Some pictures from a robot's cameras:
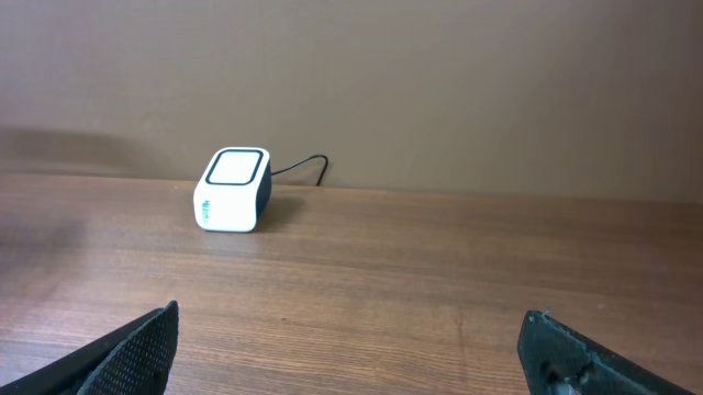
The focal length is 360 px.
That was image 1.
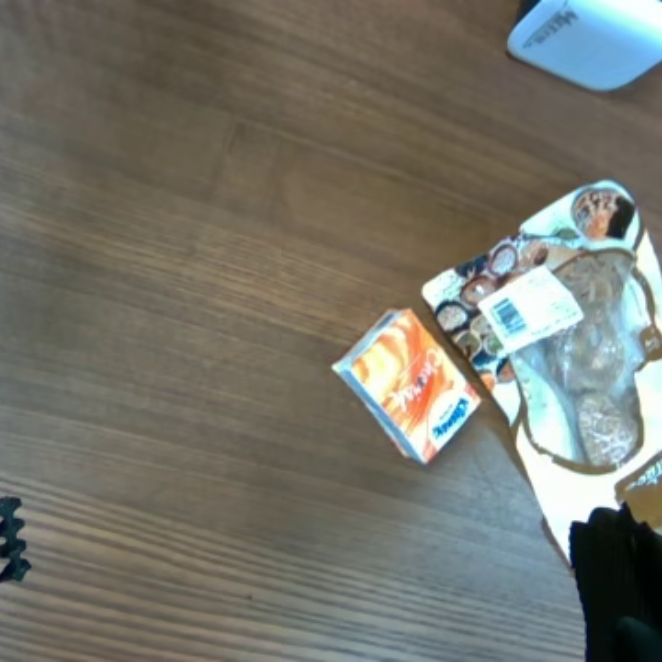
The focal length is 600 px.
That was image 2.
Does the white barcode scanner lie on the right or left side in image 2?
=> Right
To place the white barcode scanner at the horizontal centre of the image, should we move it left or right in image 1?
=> Right
